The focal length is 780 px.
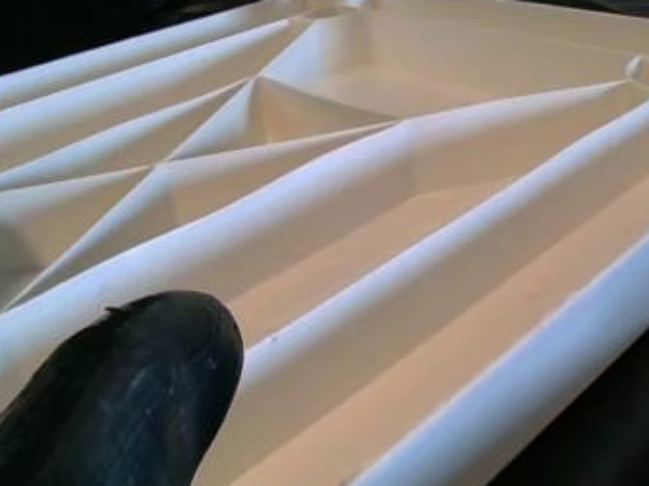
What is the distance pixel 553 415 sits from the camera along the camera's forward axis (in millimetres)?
203

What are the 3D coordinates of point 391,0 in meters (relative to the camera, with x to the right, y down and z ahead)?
(0.046, -0.165, 0.524)

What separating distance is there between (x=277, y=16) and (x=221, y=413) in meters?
0.483

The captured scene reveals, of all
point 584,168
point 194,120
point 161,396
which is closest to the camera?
point 161,396

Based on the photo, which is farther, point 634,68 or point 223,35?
point 223,35

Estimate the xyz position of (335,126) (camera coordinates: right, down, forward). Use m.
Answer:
(0.006, -0.055, 0.365)

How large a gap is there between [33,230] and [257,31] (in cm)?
24.6

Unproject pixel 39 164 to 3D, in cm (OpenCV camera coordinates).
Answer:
(-12.0, -3.3, 34.3)

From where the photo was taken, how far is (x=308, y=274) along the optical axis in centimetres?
27.4

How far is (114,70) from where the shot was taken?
481 mm

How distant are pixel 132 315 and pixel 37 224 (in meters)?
0.234

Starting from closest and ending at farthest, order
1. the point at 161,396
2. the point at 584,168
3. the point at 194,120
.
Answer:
the point at 161,396 → the point at 584,168 → the point at 194,120

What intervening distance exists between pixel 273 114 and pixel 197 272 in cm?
16.2

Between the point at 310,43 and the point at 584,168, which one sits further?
the point at 310,43

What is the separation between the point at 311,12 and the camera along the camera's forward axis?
538 mm

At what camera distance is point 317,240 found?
0.286 metres

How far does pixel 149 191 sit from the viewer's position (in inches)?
12.22

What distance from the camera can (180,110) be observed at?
1.297ft

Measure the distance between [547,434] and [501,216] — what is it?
2.97 inches

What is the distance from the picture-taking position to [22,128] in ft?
1.332

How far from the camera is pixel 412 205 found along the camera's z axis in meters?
0.306

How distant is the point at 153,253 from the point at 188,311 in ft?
0.533
